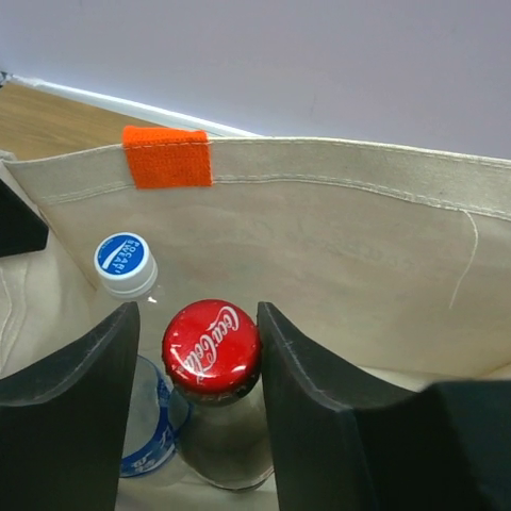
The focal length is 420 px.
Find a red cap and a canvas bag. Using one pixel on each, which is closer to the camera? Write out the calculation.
Red cap: pixel (212, 345), depth ≈ 11.5 cm
Canvas bag: pixel (406, 256), depth ≈ 23.2 cm
Compare the depths: 11.5 < 23.2
Closer to the camera: red cap
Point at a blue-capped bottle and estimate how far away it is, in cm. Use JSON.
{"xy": [127, 266], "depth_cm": 21.1}
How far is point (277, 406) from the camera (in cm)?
9.9
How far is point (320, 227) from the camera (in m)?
0.231
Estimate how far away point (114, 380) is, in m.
0.111
